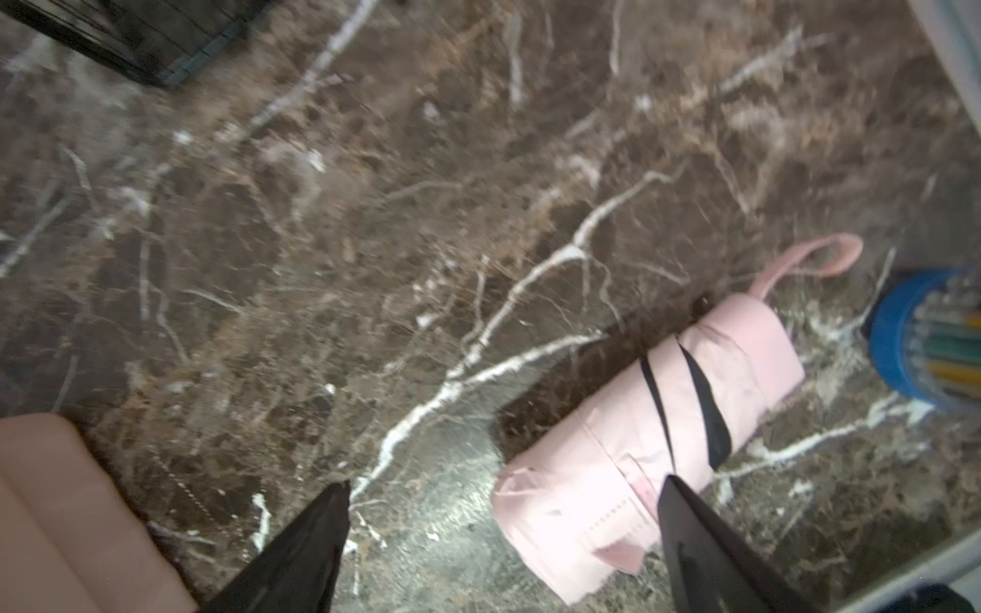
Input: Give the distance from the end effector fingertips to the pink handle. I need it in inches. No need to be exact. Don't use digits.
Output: Seven inches
